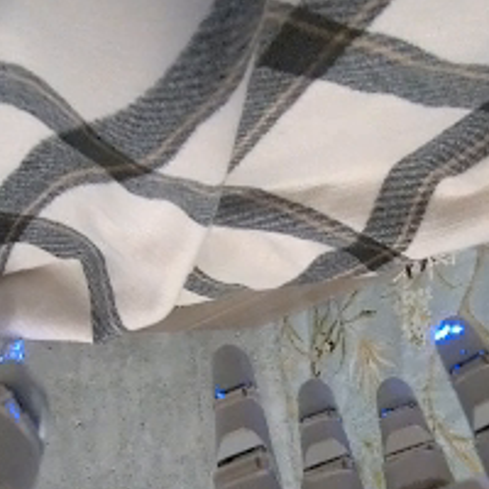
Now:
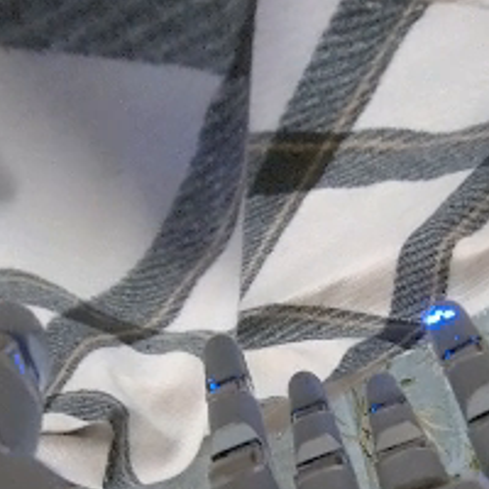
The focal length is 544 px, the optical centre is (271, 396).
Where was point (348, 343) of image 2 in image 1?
[319, 249]
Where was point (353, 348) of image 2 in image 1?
[323, 255]
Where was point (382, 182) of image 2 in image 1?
[384, 94]
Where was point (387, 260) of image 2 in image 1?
[374, 177]
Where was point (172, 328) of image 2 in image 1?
[165, 170]
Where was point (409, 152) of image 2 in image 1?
[414, 71]
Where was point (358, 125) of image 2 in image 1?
[373, 27]
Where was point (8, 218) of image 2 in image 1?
[32, 8]
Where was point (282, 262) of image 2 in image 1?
[275, 147]
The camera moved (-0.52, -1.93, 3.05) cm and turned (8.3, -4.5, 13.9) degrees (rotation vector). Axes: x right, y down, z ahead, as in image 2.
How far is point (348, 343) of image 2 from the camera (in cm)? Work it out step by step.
In image 1: (319, 249)
Lens distortion: small, but non-square pixels can throw off triangulation
Depth: about 44.1 cm
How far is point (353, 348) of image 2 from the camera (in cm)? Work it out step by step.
In image 1: (323, 255)
Lens distortion: small, but non-square pixels can throw off triangulation
Depth: about 45.2 cm
